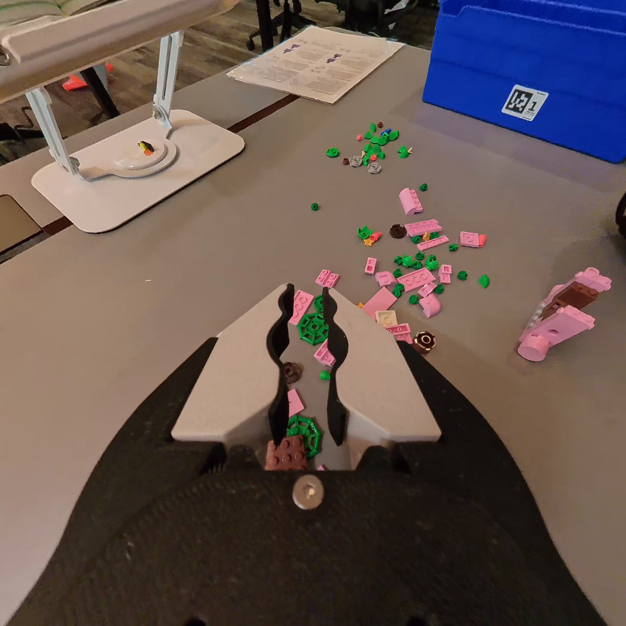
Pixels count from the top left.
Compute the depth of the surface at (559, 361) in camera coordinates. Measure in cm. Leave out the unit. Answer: 20.1
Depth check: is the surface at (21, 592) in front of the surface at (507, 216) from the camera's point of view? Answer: Yep.
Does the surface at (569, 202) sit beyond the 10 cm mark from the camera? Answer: Yep.
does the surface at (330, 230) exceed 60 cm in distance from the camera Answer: Nope.
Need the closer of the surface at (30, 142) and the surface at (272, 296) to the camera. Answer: surface at (272, 296)
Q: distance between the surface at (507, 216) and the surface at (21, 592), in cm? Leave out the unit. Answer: 46.5
